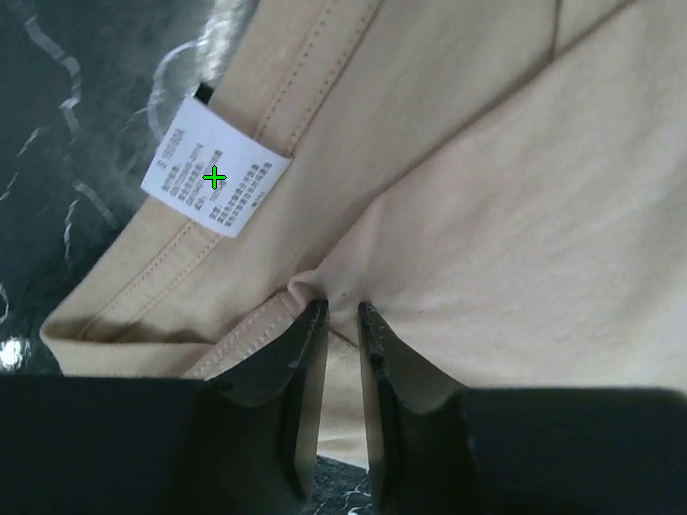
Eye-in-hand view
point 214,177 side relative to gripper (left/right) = left
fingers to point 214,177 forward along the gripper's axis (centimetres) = 1.2
